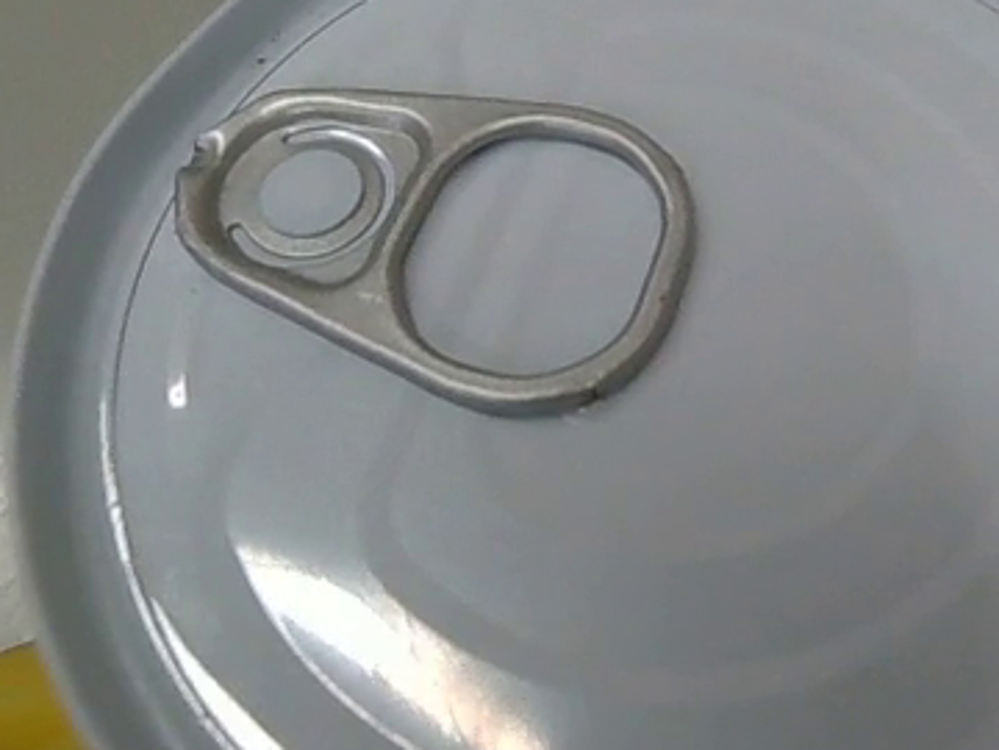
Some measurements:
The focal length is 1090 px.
How long is the silver pull-tab lid at (x=337, y=281) please?
A: 0.015 metres
B: 0.029 metres
Answer: B: 0.029 metres
From where this photo was taken, how far away is the silver pull-tab lid at (x=337, y=281)?
A: 0.060 metres
B: 0.130 metres
C: 0.614 metres
D: 0.282 metres
Answer: A: 0.060 metres
